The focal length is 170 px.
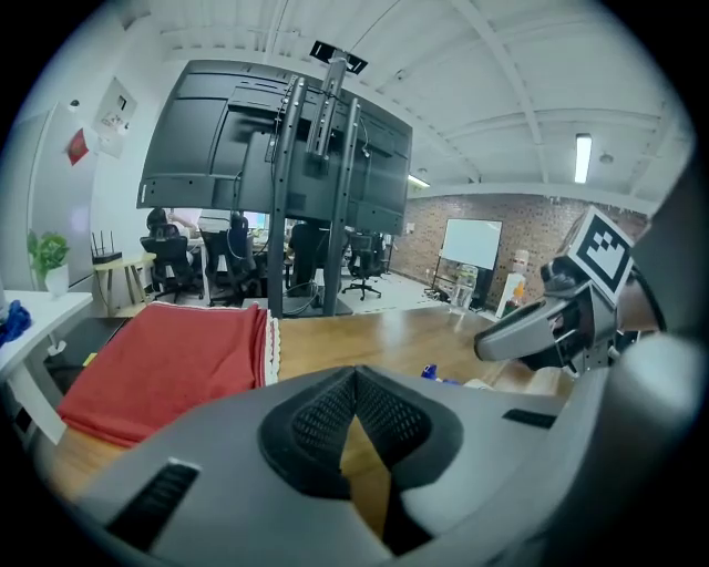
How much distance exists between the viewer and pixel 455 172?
3445 millimetres

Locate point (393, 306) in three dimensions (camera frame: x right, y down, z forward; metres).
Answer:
(0.685, 0.427, 2.784)

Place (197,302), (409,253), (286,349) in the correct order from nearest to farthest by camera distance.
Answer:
(286,349) → (197,302) → (409,253)

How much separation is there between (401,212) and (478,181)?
13.911 feet

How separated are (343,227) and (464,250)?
11.820ft

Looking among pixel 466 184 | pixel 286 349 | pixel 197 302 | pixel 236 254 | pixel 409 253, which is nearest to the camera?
pixel 286 349

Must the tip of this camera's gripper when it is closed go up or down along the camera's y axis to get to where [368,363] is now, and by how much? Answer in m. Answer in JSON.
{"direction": "down", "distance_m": 0.102}

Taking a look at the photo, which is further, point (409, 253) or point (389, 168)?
point (409, 253)

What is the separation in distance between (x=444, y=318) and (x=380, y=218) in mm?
559

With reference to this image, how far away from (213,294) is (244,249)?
0.92 m

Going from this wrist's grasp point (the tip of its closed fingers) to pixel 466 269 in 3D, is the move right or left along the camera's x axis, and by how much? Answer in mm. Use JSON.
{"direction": "right", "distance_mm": 422}

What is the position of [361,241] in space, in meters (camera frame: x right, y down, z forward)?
(0.133, -0.638, 2.672)

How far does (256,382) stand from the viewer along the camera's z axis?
0.601 ft

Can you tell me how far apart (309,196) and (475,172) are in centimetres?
459.1

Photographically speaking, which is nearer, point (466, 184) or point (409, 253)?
point (466, 184)

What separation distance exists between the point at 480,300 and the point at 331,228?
3.88 m

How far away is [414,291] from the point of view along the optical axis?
12.658 ft

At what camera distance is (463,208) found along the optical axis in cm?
370.8

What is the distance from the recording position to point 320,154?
534 mm

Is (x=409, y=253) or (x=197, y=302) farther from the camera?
(x=409, y=253)

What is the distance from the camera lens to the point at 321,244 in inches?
58.19

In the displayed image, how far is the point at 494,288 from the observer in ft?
10.35

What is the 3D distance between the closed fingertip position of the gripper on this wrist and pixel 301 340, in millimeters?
260

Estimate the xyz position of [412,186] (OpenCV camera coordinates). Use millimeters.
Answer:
(1959, -3143, 4957)

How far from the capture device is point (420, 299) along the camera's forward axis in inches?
131.05

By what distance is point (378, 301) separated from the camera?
2899 millimetres

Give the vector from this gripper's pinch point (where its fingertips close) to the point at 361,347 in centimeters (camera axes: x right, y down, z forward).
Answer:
(0.9, 8.8, 23.2)
